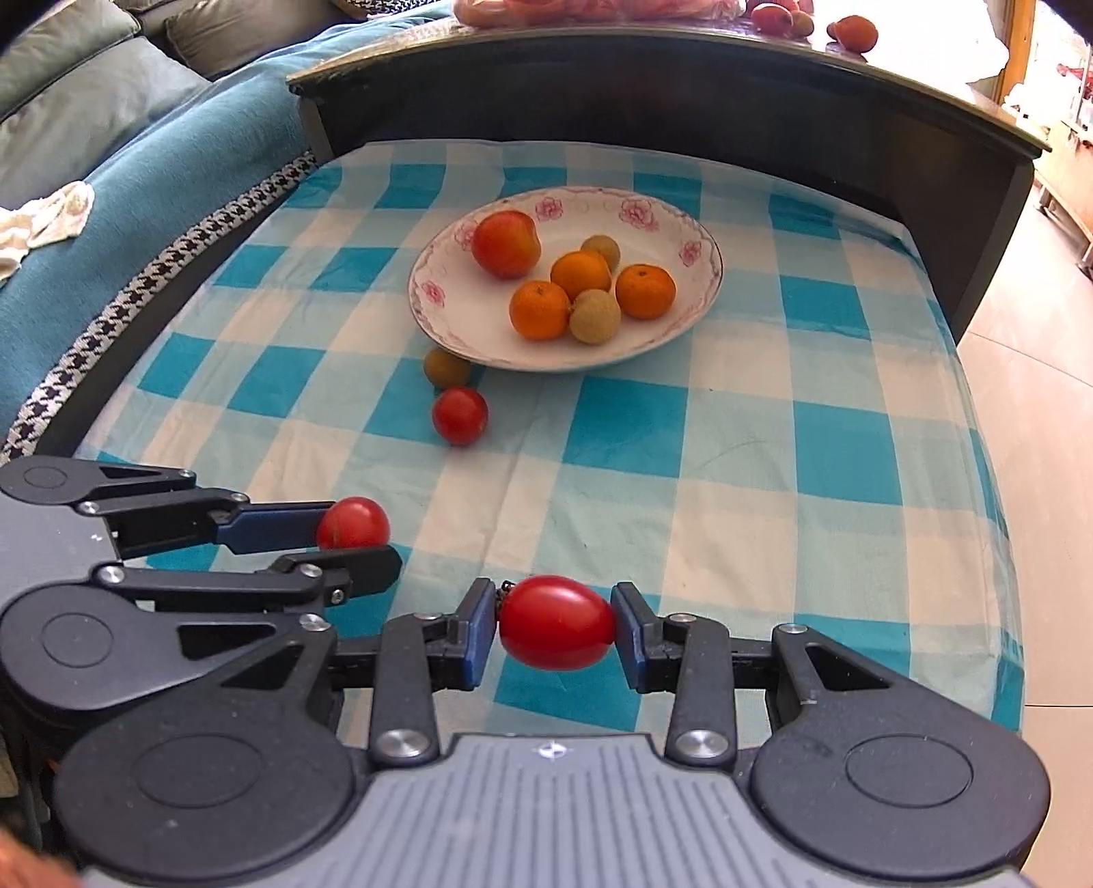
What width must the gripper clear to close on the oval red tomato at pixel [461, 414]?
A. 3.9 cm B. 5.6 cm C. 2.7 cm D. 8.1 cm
C.
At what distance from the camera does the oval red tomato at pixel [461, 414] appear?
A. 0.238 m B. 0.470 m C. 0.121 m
A.
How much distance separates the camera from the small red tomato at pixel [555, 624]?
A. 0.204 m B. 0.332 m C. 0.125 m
C.
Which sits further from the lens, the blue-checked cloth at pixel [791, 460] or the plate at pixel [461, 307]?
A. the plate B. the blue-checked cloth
A.
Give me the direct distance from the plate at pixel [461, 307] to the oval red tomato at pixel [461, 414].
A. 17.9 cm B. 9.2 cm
B.
